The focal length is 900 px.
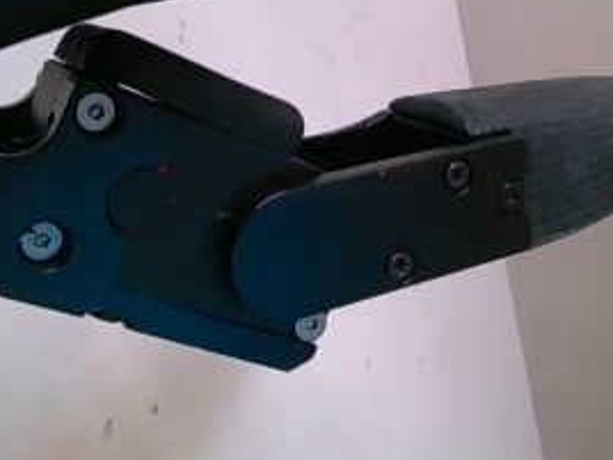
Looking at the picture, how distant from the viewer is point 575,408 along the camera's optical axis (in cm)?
73.7

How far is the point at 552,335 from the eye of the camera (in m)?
0.707

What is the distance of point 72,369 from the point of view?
0.869ft

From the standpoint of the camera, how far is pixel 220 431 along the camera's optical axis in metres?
0.334

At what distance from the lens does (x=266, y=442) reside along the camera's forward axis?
0.363m

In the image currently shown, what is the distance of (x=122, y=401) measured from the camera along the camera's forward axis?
28.6 centimetres

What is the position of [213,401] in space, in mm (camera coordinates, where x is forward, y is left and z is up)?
(330, 32, -60)

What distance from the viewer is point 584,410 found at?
73.5 cm

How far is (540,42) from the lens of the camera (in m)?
0.587

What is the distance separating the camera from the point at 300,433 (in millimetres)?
388
